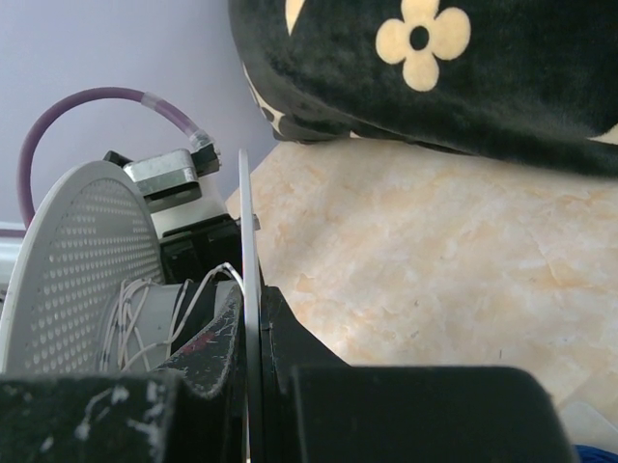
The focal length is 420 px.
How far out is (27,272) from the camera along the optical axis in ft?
0.358

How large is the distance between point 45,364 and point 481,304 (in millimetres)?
435

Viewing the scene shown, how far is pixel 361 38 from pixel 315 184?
11.21 inches

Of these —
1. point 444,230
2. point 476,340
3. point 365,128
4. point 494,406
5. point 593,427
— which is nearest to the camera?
point 494,406

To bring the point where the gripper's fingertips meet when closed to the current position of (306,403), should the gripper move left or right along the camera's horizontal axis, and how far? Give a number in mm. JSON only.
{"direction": "right", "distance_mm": 17}

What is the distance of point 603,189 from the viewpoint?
44.9 cm

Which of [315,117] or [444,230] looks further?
[315,117]

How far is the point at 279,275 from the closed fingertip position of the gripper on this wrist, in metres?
0.516

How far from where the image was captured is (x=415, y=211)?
0.571m

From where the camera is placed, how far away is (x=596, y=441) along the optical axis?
35.4cm

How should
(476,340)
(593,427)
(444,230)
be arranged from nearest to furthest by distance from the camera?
(593,427) → (476,340) → (444,230)

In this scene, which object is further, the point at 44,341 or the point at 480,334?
the point at 480,334

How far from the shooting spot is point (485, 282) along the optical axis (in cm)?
47.0

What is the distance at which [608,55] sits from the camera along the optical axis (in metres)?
0.343

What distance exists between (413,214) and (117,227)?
45.5 cm

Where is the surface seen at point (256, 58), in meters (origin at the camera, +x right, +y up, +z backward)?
(-0.079, 0.259, -0.620)

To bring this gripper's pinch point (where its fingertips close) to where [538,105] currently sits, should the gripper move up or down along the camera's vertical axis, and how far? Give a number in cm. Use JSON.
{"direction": "up", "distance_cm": 13.5}

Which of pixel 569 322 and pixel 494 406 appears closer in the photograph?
pixel 494 406

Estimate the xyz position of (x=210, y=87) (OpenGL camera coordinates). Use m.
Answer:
(-0.186, 0.270, -0.769)

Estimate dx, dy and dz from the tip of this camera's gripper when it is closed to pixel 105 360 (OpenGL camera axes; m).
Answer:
(-0.059, -0.027, -0.001)

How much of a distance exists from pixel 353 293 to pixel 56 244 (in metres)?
0.465

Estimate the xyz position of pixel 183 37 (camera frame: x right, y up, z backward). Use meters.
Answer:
(-0.217, 0.337, -0.705)

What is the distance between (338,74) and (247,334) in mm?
479

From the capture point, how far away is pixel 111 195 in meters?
0.168

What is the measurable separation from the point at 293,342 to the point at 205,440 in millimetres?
47

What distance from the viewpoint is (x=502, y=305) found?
44.8 cm

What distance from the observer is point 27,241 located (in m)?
0.112
